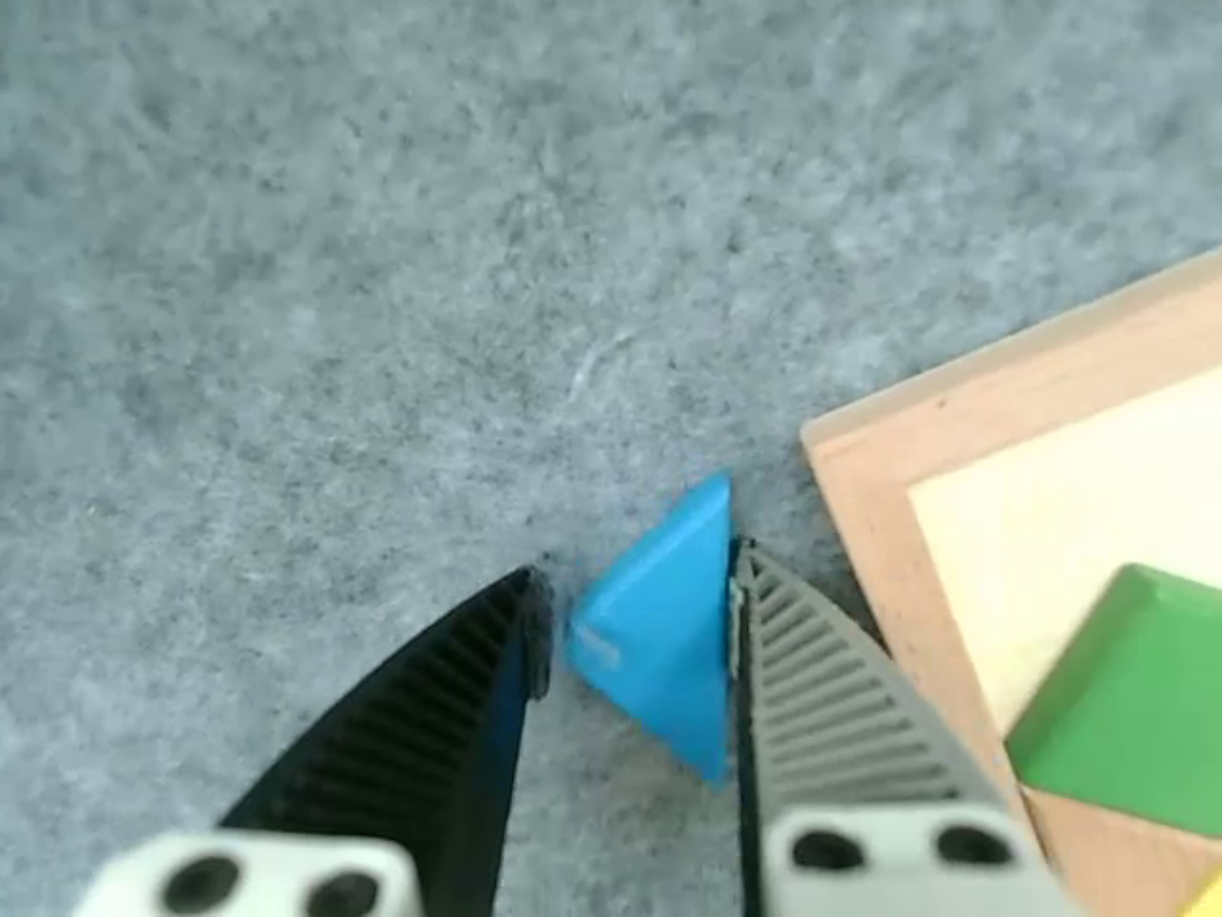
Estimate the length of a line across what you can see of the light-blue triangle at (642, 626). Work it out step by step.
Actual size: about 2.1 cm
Edges: (566, 626), (726, 628)
Size in pixels = sqrt((726 - 566)^2 + (628 - 626)^2) = 160 px
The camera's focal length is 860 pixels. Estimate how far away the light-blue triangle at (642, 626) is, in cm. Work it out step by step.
Distance = focal length * actual size / size in pixels = 860 * 2.1 / 160 = 11.3 cm
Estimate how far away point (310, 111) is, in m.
0.091
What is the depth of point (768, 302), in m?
0.098
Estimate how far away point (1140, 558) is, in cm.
10.8
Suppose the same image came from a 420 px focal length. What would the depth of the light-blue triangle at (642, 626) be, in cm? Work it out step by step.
Distance = focal length * actual size / size in pixels = 420 * 2.1 / 160 = 5.5 cm
